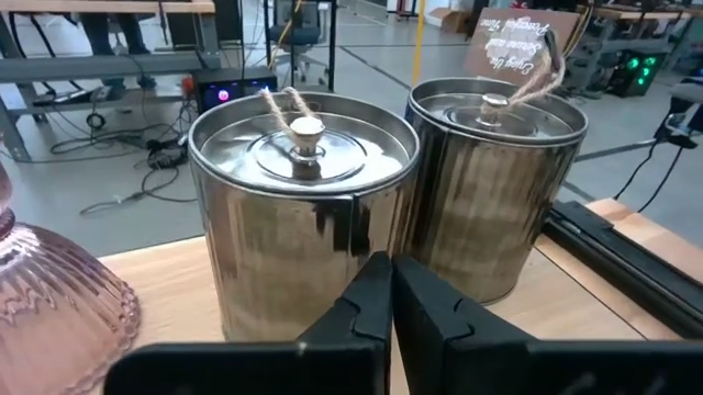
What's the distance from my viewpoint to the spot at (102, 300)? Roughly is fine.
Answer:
0.14 m
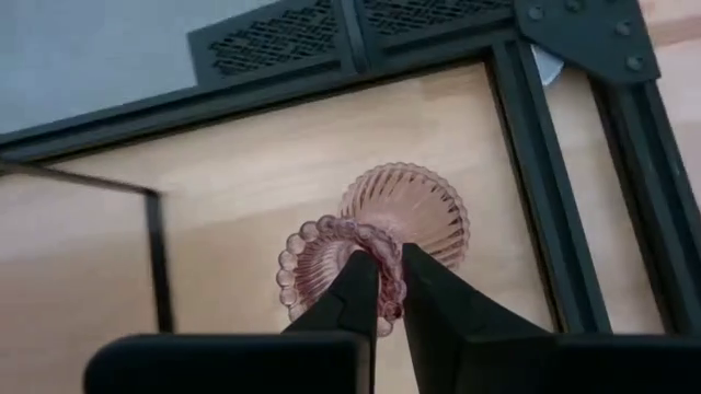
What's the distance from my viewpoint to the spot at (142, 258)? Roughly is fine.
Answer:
0.23 m
